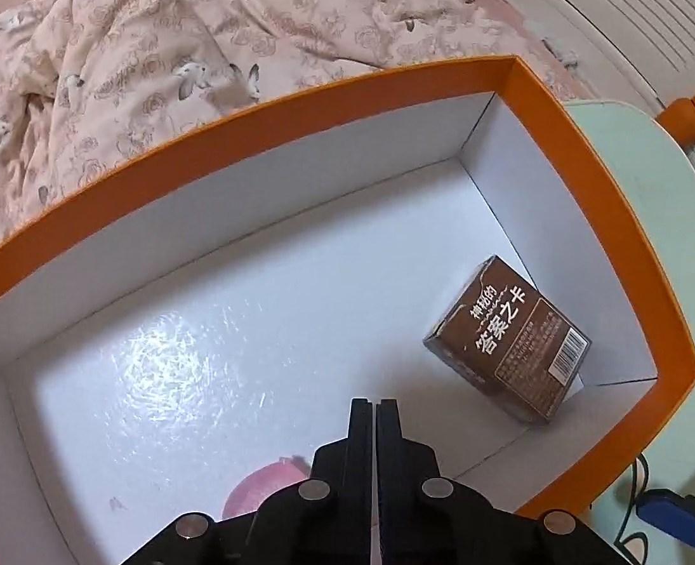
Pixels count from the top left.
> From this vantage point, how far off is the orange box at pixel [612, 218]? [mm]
102
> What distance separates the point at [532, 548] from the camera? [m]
0.056
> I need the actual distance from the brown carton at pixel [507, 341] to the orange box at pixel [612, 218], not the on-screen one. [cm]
5.7
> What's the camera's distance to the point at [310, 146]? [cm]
12.1
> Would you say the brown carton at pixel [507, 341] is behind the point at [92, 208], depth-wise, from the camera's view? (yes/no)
yes
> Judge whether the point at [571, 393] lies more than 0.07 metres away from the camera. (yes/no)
yes
